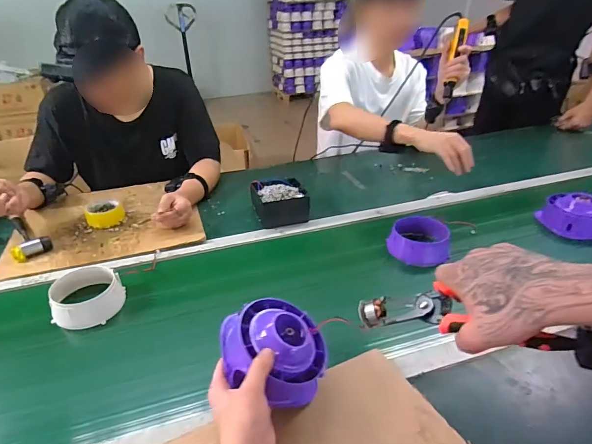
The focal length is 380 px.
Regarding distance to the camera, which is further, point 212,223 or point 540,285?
point 212,223

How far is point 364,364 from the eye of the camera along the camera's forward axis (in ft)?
1.711

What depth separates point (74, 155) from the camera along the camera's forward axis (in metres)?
1.090

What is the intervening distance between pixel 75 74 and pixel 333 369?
2.525 feet

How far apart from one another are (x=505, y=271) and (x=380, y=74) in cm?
105.0

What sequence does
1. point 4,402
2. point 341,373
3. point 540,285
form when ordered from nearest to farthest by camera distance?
point 540,285, point 341,373, point 4,402

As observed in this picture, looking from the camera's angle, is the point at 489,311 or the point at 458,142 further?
the point at 458,142

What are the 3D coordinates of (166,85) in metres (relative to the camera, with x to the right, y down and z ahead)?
(-0.364, -0.377, 1.049)

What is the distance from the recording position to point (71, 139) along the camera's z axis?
3.504ft

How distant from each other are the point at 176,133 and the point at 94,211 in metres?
0.324

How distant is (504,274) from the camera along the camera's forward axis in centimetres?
33.9

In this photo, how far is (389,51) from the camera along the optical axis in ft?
4.001

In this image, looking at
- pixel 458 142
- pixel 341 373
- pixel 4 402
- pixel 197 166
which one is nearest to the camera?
pixel 341 373

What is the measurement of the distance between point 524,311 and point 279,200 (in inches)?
25.82

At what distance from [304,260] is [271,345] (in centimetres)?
46.3

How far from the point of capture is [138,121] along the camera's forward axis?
1.086m

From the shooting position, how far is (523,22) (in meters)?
1.529

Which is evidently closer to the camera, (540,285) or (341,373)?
(540,285)

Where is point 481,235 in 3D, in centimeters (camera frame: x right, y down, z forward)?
(51.6, 4.0, 109.5)

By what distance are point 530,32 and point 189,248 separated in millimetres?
1529

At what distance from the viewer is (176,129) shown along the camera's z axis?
1.080 meters

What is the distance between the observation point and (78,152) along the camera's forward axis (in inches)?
42.94

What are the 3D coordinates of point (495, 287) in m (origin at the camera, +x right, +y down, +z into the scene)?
(0.172, 0.058, 0.337)
